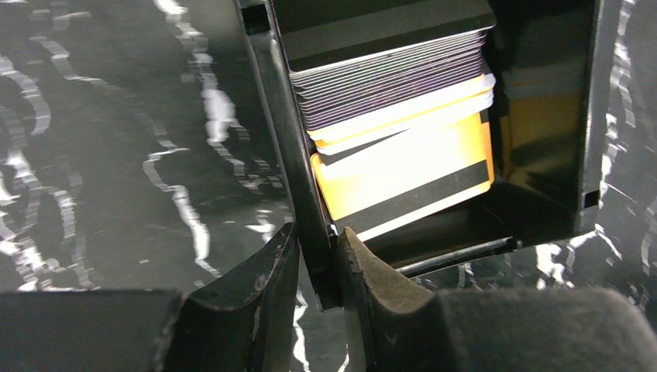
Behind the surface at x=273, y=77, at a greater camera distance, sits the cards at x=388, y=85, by 4 centimeters.
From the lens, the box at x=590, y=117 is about 13 centimeters away.
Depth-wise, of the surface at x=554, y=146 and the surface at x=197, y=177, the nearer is the surface at x=554, y=146.
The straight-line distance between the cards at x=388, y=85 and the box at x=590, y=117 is 8 centimeters.
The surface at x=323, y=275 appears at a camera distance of 14 centimeters.
